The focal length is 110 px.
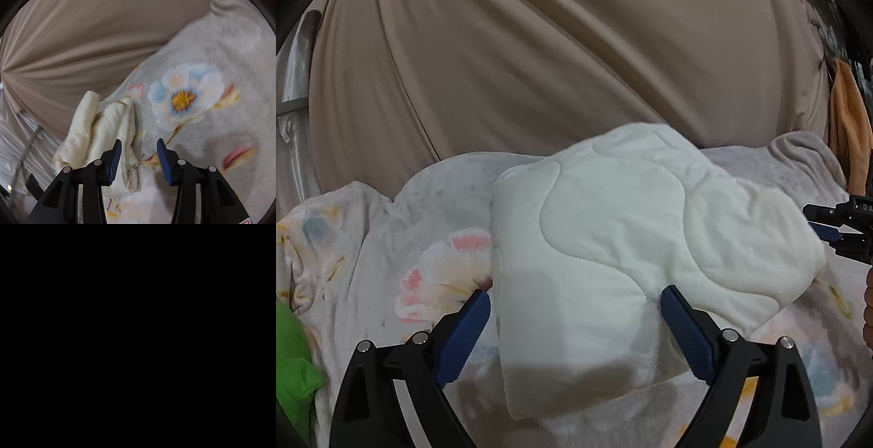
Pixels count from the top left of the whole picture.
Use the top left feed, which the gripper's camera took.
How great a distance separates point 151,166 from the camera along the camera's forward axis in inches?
6.62

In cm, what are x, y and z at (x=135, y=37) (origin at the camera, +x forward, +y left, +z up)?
(29.9, 0.8, 27.0)

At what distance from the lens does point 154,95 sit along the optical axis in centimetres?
24.9

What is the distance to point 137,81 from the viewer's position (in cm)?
33.7

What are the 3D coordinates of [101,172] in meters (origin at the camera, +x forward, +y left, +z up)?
(0.069, 0.027, -0.043)

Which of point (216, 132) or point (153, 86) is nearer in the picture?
point (216, 132)

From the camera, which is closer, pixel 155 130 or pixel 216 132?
pixel 216 132

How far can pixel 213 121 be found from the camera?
124 millimetres

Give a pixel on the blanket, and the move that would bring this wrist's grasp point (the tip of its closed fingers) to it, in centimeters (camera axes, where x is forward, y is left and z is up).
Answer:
(207, 137), offset (-0.8, -9.2, 0.6)

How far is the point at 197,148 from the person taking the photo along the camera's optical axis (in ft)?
0.410

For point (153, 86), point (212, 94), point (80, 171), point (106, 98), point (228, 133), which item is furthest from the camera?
point (106, 98)

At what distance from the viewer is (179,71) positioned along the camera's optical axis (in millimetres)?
218

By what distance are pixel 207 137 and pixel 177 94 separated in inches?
4.26

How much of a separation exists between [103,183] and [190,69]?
9.47 inches

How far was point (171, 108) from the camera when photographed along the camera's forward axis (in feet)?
0.661

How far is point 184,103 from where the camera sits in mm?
182

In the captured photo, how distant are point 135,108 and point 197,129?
178 millimetres

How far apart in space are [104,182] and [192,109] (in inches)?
6.47
